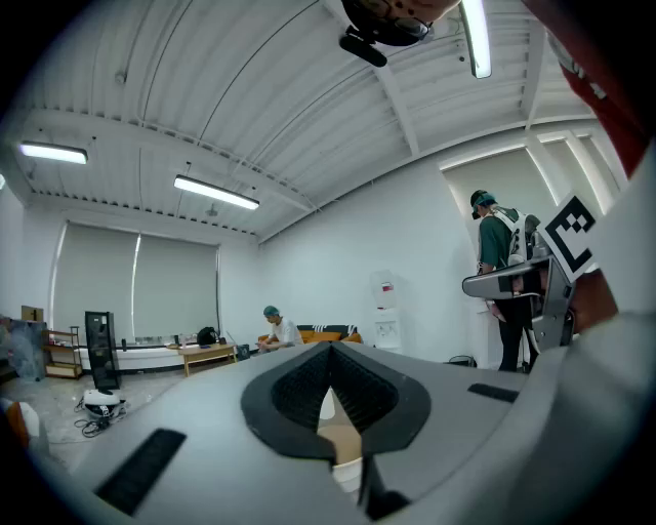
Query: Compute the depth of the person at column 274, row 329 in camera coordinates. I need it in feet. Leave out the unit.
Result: 6.8
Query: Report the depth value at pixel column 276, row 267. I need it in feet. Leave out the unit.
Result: 10.7
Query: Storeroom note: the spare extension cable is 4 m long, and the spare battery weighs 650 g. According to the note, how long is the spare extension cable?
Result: The spare extension cable is 4 m long.
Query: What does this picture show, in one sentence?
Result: A fisheye view over a pale gripper with dark jaws shows a white-walled room with strip lights, a person sitting near a low table and another standing on the right wearing a backpack-like harness.
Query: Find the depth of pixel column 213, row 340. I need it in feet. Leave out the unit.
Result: 7.8
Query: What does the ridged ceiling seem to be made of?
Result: Corrugated metal, painted white
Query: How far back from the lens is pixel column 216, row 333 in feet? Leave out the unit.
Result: 8.3
